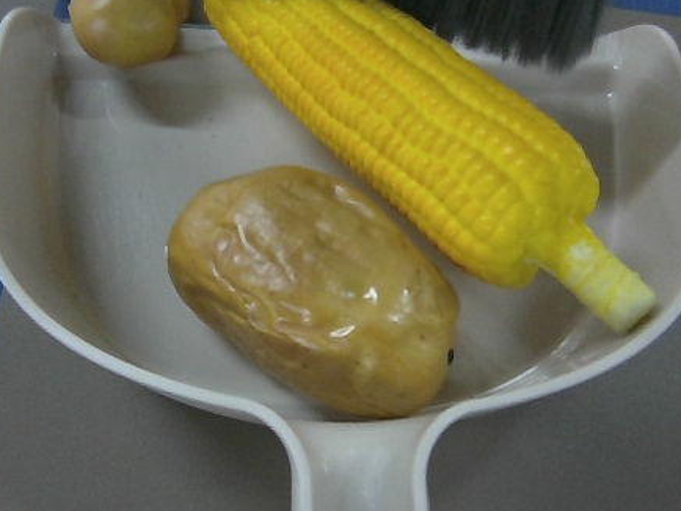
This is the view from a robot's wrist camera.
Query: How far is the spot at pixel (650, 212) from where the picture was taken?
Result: 25.2 cm
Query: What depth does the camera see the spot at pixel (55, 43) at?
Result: 26.8 cm
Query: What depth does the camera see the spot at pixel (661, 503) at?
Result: 23.7 cm
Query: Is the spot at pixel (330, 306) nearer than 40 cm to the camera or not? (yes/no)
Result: Yes
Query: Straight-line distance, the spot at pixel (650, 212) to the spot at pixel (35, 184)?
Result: 20.8 cm
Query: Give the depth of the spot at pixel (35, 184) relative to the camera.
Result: 24.4 cm
